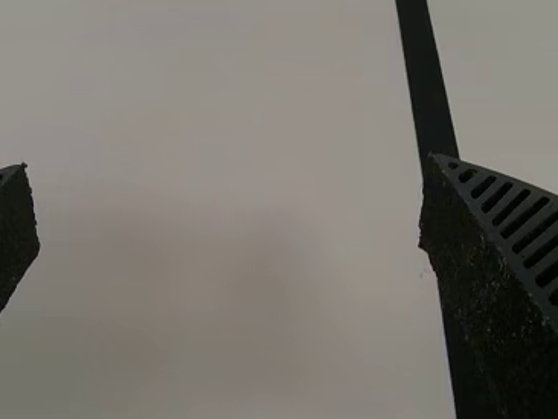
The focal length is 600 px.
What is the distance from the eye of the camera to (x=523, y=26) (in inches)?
17.67

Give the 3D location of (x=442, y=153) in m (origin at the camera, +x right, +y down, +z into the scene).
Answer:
(0.102, -0.035, 0.376)

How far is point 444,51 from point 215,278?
242 millimetres

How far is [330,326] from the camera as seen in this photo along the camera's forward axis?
30.5 cm

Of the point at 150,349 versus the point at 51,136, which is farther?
the point at 51,136

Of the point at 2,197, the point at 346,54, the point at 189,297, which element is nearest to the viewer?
the point at 2,197

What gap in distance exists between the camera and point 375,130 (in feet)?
1.261

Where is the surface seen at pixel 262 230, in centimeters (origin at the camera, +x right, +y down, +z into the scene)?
(-0.9, 1.2, 33.8)

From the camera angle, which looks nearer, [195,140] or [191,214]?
[191,214]

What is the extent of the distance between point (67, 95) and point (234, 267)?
0.177 m

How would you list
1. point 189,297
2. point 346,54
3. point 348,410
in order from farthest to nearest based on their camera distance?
point 346,54 > point 189,297 > point 348,410

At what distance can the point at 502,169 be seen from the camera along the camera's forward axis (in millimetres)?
369

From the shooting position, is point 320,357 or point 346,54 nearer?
point 320,357

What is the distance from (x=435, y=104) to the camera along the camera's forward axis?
39.9cm

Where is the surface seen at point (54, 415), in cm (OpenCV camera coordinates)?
(-10.4, 9.5, 27.6)

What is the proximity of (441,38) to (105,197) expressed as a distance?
0.267m

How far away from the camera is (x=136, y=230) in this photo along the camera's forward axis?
0.336 m

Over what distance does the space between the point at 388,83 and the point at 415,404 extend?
219 mm

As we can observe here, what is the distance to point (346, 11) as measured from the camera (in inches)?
17.92

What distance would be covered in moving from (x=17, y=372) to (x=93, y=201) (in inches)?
4.07

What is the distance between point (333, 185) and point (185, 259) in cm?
9.8

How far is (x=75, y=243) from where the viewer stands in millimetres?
331

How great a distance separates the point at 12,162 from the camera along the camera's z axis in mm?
364
